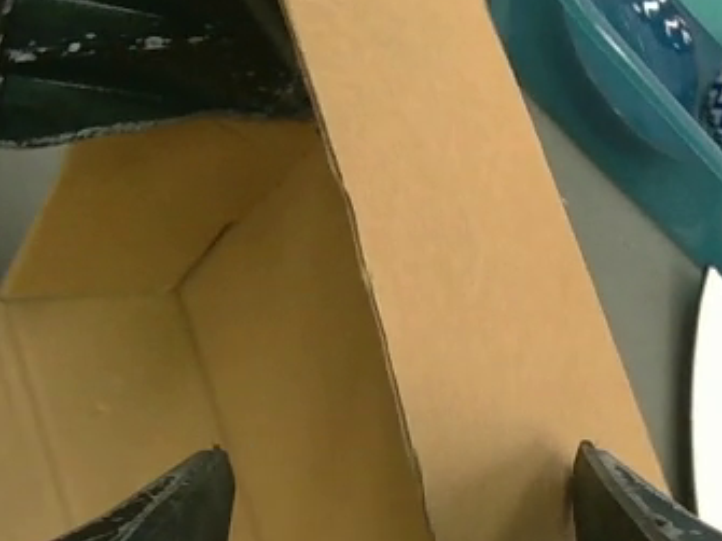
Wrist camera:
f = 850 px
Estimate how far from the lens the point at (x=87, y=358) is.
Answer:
31.7 cm
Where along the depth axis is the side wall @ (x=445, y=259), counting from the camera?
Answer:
14.3 cm
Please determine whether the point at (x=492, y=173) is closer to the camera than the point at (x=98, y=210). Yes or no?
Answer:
Yes
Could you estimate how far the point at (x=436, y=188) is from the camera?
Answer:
14.8 cm
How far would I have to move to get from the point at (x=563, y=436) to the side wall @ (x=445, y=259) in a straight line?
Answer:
3.7 cm
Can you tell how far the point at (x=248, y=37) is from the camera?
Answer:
17.8 cm
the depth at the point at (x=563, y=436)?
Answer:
14.5 cm
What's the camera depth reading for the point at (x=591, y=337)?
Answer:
15.8 cm
